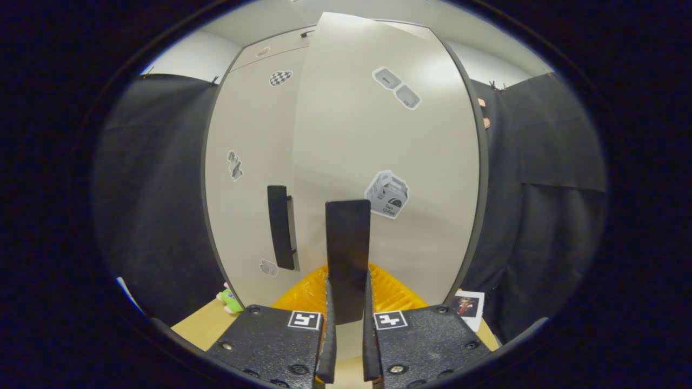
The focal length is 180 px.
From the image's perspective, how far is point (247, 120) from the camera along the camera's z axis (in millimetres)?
247

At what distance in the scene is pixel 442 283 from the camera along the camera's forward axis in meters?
0.24

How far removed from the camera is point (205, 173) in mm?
271

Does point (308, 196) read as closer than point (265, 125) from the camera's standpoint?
Yes

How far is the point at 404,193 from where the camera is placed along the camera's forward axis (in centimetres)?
16.0

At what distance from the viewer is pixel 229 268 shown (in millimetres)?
314

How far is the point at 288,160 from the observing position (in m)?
0.25

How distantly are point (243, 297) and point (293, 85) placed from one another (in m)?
0.58

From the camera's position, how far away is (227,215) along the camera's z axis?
281 mm

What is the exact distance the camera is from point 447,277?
23.5 cm

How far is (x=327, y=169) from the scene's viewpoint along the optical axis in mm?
144

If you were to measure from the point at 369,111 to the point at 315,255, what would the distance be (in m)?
0.16

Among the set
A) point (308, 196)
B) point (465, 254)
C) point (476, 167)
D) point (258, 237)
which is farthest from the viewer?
point (258, 237)

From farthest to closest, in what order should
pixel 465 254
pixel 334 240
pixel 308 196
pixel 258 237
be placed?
pixel 258 237 → pixel 465 254 → pixel 308 196 → pixel 334 240

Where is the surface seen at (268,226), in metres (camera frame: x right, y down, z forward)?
(-0.135, 0.055, 0.274)

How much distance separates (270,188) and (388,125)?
0.574 feet

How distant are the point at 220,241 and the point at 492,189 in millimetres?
1137

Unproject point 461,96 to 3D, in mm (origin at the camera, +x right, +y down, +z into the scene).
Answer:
(153, -155, 155)

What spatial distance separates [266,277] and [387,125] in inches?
14.56

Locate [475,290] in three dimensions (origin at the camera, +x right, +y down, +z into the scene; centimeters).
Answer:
(88.0, 72.1, 77.5)

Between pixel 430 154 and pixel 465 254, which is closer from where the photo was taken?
pixel 430 154

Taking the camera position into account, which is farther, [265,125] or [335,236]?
[265,125]

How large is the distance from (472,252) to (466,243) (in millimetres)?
26
